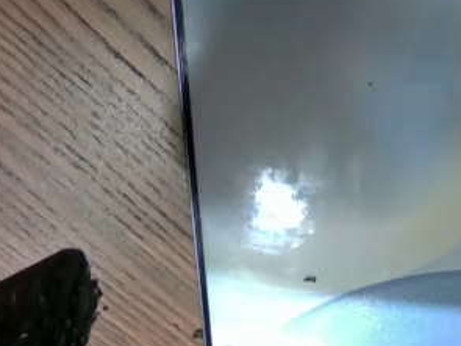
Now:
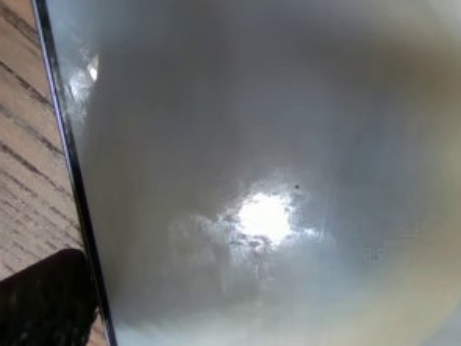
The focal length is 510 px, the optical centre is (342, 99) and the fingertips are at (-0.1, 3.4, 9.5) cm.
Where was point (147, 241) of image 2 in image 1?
[237, 133]
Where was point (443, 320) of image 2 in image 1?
out of view
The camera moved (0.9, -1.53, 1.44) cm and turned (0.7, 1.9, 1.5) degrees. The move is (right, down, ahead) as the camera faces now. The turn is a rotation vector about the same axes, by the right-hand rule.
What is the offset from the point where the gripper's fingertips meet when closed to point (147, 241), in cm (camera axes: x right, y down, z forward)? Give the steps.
In image 1: (237, 133)
Lens distortion: small
Without the rotation = (237, 133) rotated by (-0.7, -1.9, -1.5) degrees = (220, 143)
Parallax in y = 143 - 241 = -98 px
Pixels from centre = 143 - 99 = 44 px
Depth = (focal length * move down - pixels from centre * move ahead) / parallax = (510 * (-1.53) - 44 * 1.44) / (-98) = (-780.3 - 63.36) / (-98) = -843.66 / (-98) = 8.6 cm
Right of the camera = (x - centre x) * depth / focal length = (147 - 342) * 8.6 / 510 = -3.3 cm
Down from the camera = (y - centre y) * depth / focal length = (241 - 99) * 8.6 / 510 = 2.4 cm
From the fingertips = (right, down, depth) - fingertips = (-3.3, 2.4, 8.6) - (-0.1, 3.4, 9.5) = (-3.2, -1.0, -0.9) cm
If I closed now, would that point be between the fingertips? maybe
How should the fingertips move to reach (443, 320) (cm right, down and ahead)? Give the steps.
In image 1: out of view, so can't triangulate
Depth by eye ≈ 8.7 cm
Right of the camera = (x - centre x) * depth / focal length = (443 - 342) * 8.7 / 510 = 1.7 cm
Down from the camera = (y - centre y) * depth / focal length = (320 - 99) * 8.7 / 510 = 3.8 cm
From the fingertips = (right, down, depth) - fingertips = (1.7, 3.8, 8.7) - (-0.1, 3.4, 9.5) = (1.8, 0.4, -0.8) cm
If I closed now, would that point be between the fingertips? yes
